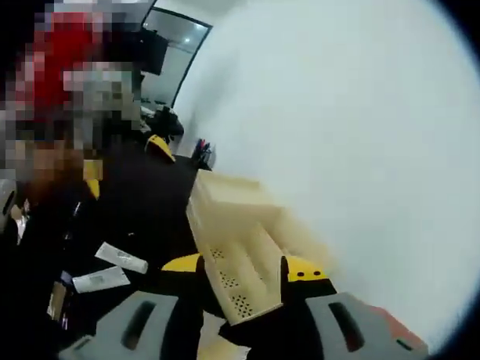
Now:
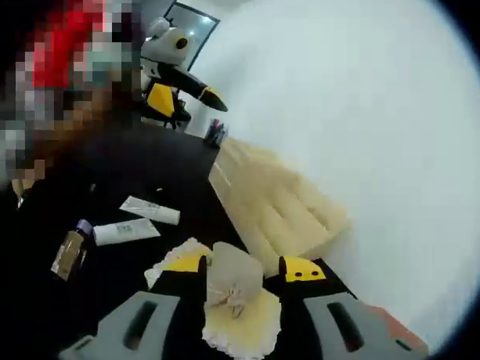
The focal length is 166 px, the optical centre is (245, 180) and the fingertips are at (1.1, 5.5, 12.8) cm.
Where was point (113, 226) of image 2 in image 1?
[88, 277]
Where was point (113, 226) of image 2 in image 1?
[87, 277]
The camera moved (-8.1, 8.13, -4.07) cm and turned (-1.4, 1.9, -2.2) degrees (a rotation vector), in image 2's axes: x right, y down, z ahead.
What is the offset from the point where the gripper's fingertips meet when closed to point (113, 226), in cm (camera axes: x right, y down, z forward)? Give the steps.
In image 1: (88, 277)
Lens distortion: too large to triangulate
Estimated depth: about 17.6 cm
Right of the camera: about -18.8 cm
Down from the camera: about 6.6 cm
From the fingertips = (right, down, depth) - fingertips = (-18.8, 6.6, 17.6) - (1.1, 5.5, 12.8) = (-19.9, 1.1, 4.8) cm
Between the fingers? no
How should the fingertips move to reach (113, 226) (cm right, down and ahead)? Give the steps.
In image 1: (87, 277)
Lens distortion: too large to triangulate
Estimated depth: about 17.4 cm
Right of the camera: about -18.7 cm
Down from the camera: about 6.5 cm
From the fingertips = (right, down, depth) - fingertips = (-18.7, 6.5, 17.4) - (1.1, 5.5, 12.8) = (-19.8, 1.0, 4.6) cm
Between the fingers? no
